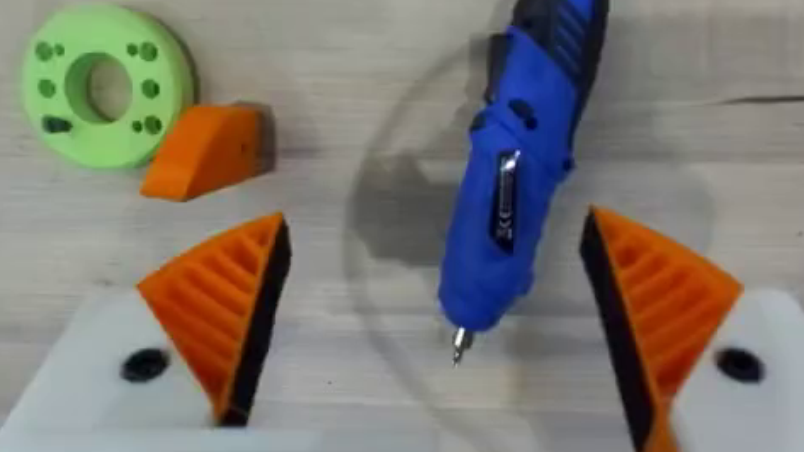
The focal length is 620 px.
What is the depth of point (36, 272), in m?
0.371
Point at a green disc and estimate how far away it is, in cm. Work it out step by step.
Pixel: (96, 31)
Edge pixels: (54, 148), (149, 19)
Span in the image = √((149 - 54)² + (148 - 19)²) = 160 px
Real span ≈ 8.8 cm
Distance = focal length · real span / span in the image = 620 · 8.8 / 160 = 34.1 cm
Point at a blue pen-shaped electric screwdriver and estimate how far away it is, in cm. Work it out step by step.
Pixel: (544, 53)
Edge pixels: (470, 135), (572, 160)
Span in the image = √((572 - 470)² + (160 - 135)²) = 105 px
Real span ≈ 5.2 cm
Distance = focal length · real span / span in the image = 620 · 5.2 / 105 = 30.7 cm
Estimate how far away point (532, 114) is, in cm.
29.8
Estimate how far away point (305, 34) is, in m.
0.340
